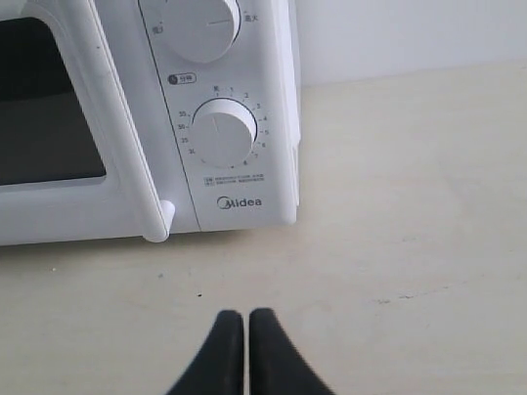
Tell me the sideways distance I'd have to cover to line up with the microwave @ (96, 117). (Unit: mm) 102 mm to the left
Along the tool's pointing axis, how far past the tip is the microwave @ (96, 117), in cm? ~23.2 cm
